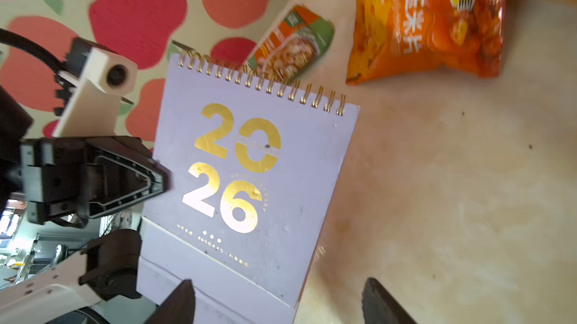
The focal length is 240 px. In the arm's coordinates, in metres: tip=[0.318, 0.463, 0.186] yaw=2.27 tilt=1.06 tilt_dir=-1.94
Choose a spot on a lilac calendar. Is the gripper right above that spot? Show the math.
Lilac calendar: at (266, 171)
Spot straight below the gripper: (403, 281)
Error right in the picture: about -0.032 m
Error up in the picture: about 0.063 m
Picture right, in the arm's axes = (cos(yaw), sin(yaw)) = (cos(2.27), sin(2.27)) = (-0.644, 0.765)
Picture up, in the arm's axes = (-sin(yaw), cos(yaw)) = (-0.765, -0.644)
Move = error right * picture right + error up * picture up = -0.032 * (-0.644, 0.765) + 0.063 * (-0.765, -0.644) = (-0.028, -0.065) m
Target = tip + move = (0.318, 0.463) + (-0.028, -0.065) = (0.290, 0.398) m
Distance to move = sqrt((-0.028)^2 + (-0.065)^2) = 0.071 m
Lined up (within 0.02 m)? 0.071 >= 0.02, so no
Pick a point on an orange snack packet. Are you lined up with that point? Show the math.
Orange snack packet: at (426, 11)
Spot straight below the gripper: (403, 281)
Error right in the picture: about 0.072 m
Error up in the picture: about 0.202 m
Picture right, in the arm's axes = (cos(yaw), sin(yaw)) = (cos(2.27), sin(2.27)) = (-0.644, 0.765)
Picture up, in the arm's axes = (-sin(yaw), cos(yaw)) = (-0.765, -0.644)
Move = error right * picture right + error up * picture up = 0.072 * (-0.644, 0.765) + 0.202 * (-0.765, -0.644) = (-0.201, -0.075) m
Target = tip + move = (0.318, 0.463) + (-0.201, -0.075) = (0.117, 0.388) m
Distance to move = sqrt((-0.201)^2 + (-0.075)^2) = 0.215 m
Lined up (within 0.02 m)? 0.215 >= 0.02, so no
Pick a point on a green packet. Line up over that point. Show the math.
Green packet: at (293, 46)
Spot straight below the gripper: (403, 281)
Error right in the picture: about -0.097 m
Error up in the picture: about 0.309 m
Picture right, in the arm's axes = (cos(yaw), sin(yaw)) = (cos(2.27), sin(2.27)) = (-0.644, 0.765)
Picture up, in the arm's axes = (-sin(yaw), cos(yaw)) = (-0.765, -0.644)
Move = error right * picture right + error up * picture up = -0.097 * (-0.644, 0.765) + 0.309 * (-0.765, -0.644) = (-0.174, -0.273) m
Target = tip + move = (0.318, 0.463) + (-0.174, -0.273) = (0.144, 0.190) m
Distance to move = sqrt((-0.174)^2 + (-0.273)^2) = 0.324 m
Lined up already (within 0.02 m)? 0.324 >= 0.02, so no
